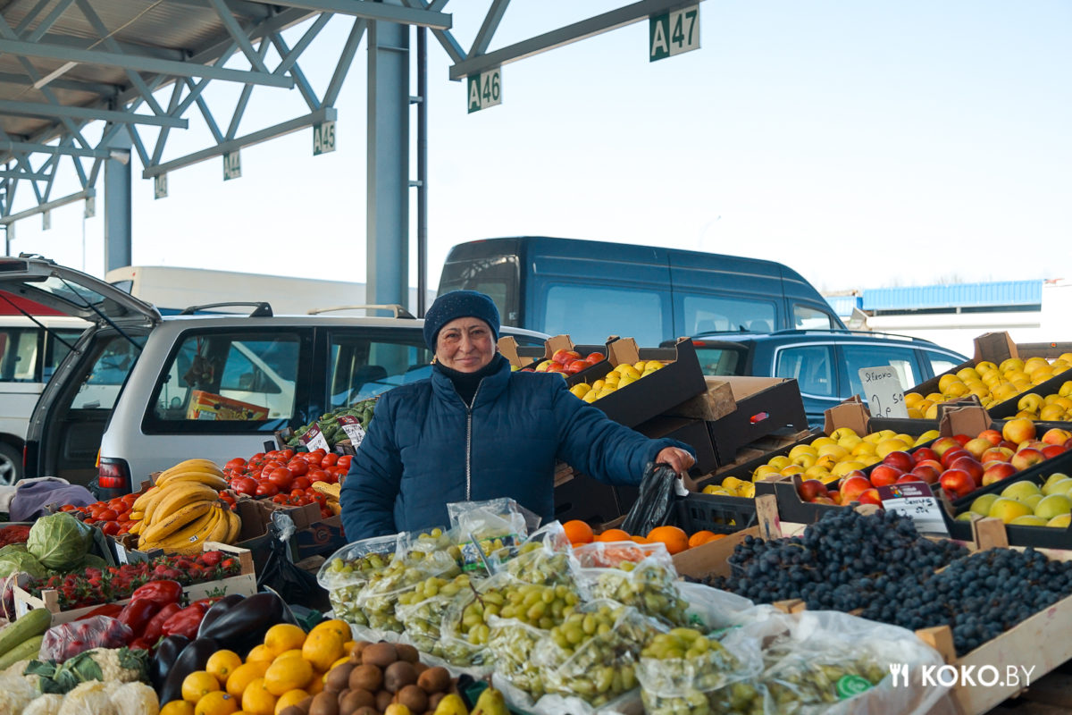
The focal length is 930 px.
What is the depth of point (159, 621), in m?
2.77
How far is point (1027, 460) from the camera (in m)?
2.84
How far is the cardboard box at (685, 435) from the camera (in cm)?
416.4
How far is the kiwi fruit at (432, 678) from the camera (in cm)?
182.7
